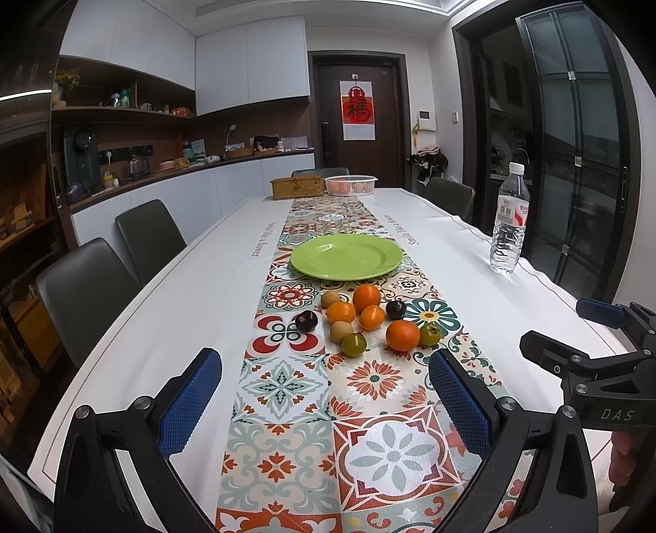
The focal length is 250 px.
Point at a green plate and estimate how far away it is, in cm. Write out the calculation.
Pixel: (345, 256)
Opposite edges: (290, 257), (402, 257)
Apparent size = 402 − 290 = 112 px
Actual size ≈ 21.4 cm
Depth = focal length × actual size ÷ apparent size = 250 × 21.4 ÷ 112 = 47.8 cm
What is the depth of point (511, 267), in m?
0.407
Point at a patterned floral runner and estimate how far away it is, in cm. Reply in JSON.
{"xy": [338, 443], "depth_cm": 18.5}
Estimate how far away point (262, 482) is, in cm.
15.1
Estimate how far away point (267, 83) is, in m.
1.586
